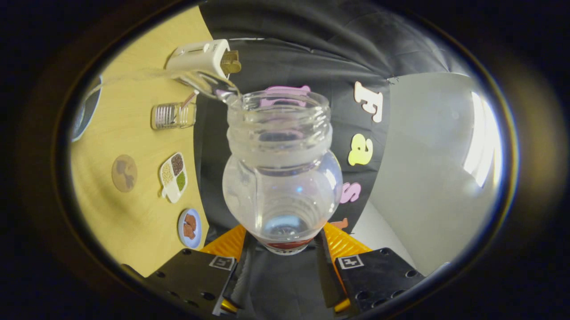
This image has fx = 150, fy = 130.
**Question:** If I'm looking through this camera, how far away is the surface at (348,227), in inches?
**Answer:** About 44.4 in

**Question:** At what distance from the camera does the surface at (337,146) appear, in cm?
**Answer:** About 87.7 cm

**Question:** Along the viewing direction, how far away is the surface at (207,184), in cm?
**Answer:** About 71.6 cm

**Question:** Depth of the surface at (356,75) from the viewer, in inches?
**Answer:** About 31.0 in

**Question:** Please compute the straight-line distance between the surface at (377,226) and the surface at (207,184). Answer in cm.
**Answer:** About 156.0 cm

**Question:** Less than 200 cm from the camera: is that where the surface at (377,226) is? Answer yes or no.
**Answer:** Yes

